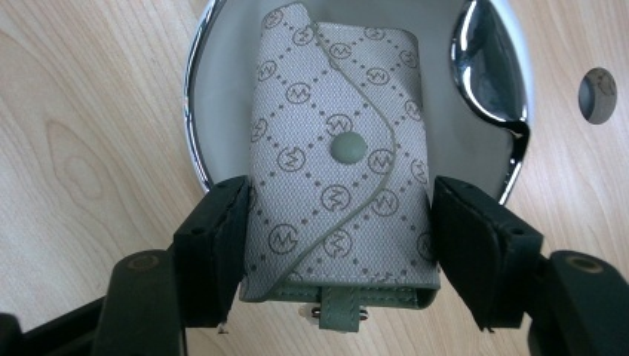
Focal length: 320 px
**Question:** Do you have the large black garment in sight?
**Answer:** No.

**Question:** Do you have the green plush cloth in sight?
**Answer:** No.

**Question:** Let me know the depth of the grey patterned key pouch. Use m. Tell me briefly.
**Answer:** 0.089 m from the camera.

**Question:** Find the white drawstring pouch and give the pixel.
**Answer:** I don't see the white drawstring pouch anywhere in the frame.

